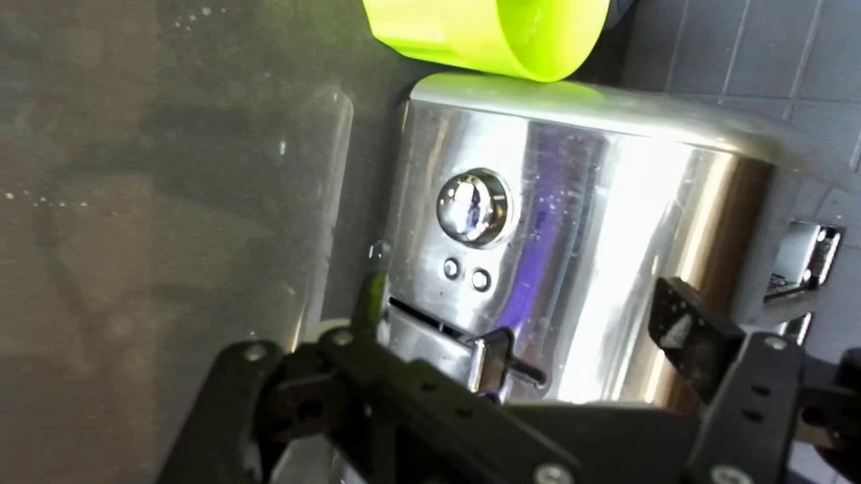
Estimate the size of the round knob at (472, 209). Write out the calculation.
Physical size ~ 3.5 cm
Endpoints: (472, 171), (472, 245)
Size in pixels = 245 - 171 = 74 px
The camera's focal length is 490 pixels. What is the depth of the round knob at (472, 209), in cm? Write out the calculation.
Depth = focal length * physical size / size in pixels = 490 * 3.5 / 74 = 23.2 cm
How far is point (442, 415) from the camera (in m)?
0.084
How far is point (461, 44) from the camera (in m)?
0.231
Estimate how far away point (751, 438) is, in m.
0.077
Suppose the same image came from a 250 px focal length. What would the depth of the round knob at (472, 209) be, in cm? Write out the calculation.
Depth = focal length * physical size / size in pixels = 250 * 3.5 / 74 = 11.8 cm
